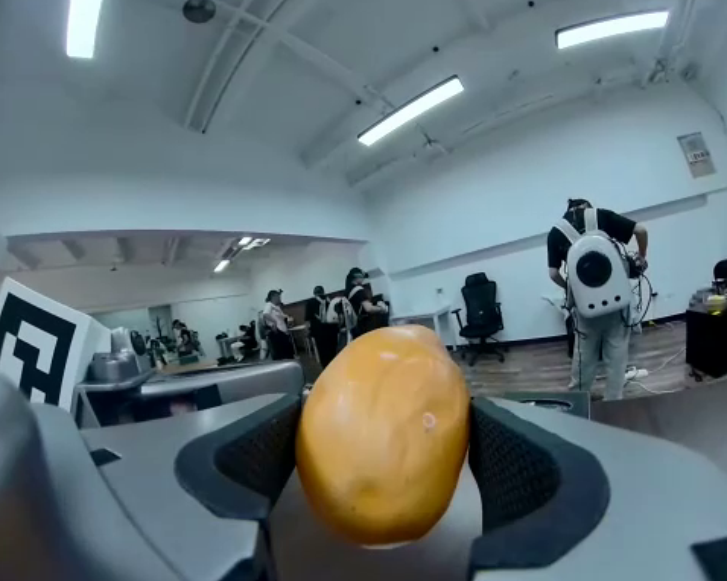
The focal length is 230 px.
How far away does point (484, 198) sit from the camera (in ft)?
9.606

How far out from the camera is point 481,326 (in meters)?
2.869

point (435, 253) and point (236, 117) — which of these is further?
point (435, 253)

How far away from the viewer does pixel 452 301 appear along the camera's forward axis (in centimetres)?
353.4

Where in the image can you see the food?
[384,437]

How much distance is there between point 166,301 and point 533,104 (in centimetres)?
843.3

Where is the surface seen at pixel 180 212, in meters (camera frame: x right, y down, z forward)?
(-1.936, -0.805, 2.022)

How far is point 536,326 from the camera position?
2737 mm

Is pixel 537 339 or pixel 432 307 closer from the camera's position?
pixel 537 339

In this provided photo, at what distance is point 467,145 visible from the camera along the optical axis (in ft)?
9.572

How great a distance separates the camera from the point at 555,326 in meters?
2.553

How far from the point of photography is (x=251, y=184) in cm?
264.4

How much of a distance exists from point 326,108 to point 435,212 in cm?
218.6

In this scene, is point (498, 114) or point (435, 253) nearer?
point (498, 114)

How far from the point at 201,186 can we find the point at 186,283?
4.584 m

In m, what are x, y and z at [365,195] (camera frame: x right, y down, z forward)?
(0.030, -1.846, 4.275)

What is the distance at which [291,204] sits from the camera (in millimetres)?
3062

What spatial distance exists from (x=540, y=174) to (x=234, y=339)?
7941 millimetres
